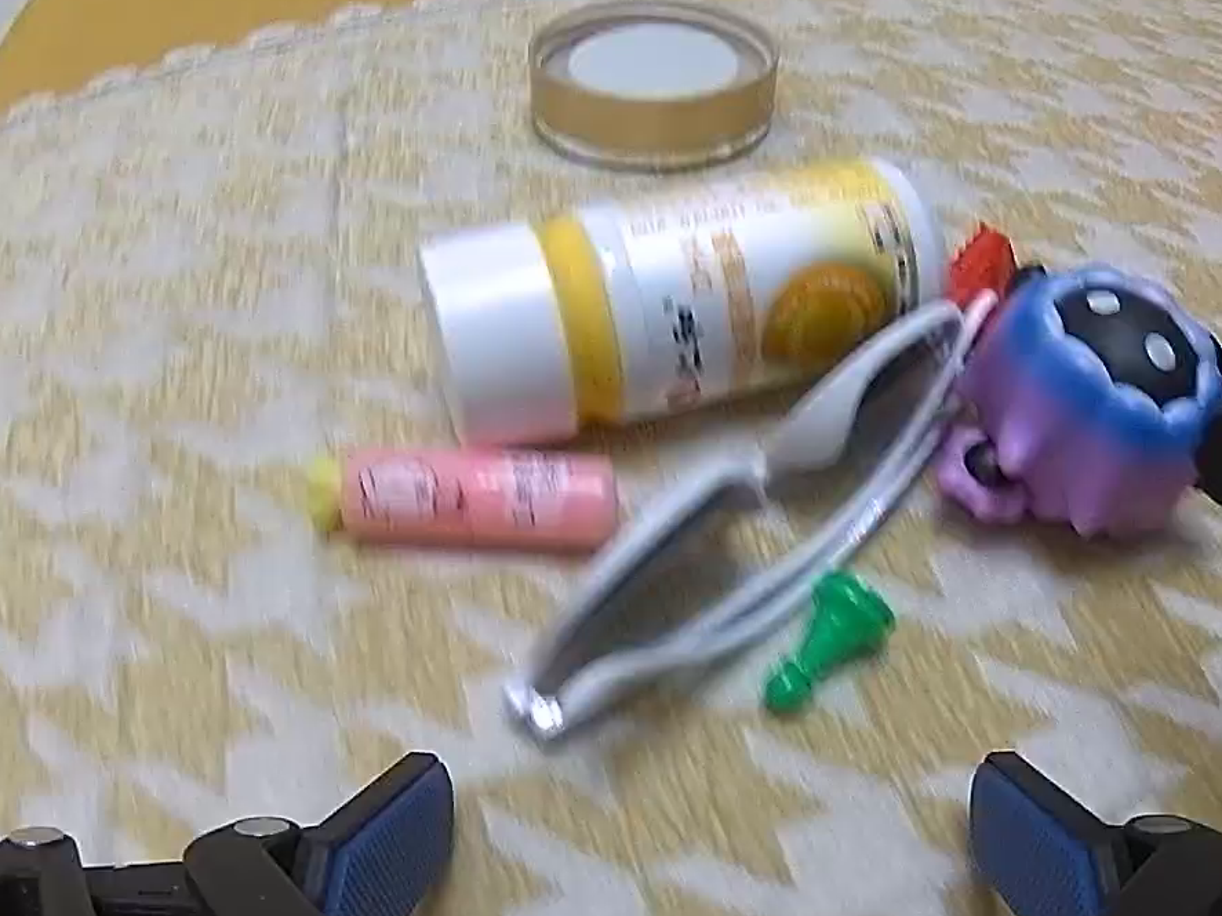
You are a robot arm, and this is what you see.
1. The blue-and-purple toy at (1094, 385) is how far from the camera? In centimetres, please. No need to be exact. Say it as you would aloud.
Seventeen centimetres
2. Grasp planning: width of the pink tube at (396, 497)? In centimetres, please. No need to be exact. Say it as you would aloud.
Two centimetres
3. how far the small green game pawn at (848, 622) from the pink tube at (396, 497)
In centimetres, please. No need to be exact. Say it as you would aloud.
Nine centimetres
